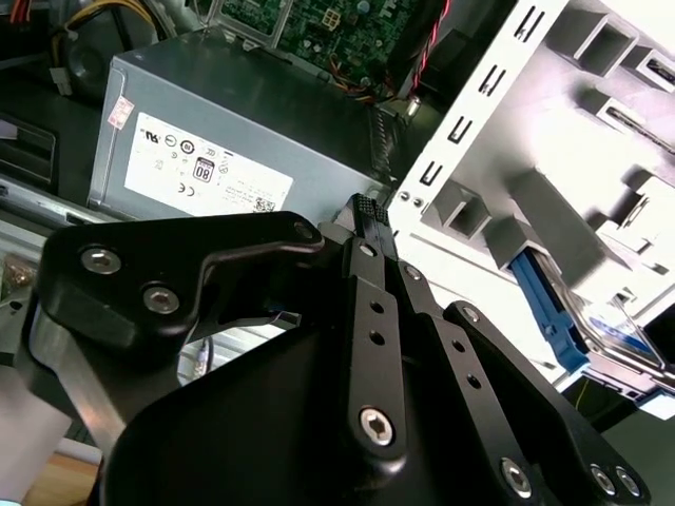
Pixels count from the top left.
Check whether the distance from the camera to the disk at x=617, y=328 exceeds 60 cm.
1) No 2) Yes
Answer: 1
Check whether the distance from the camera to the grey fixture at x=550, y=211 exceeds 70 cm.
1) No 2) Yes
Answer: 1
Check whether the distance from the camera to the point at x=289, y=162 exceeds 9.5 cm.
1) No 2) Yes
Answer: 2
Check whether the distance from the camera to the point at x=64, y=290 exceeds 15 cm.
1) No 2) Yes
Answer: 1
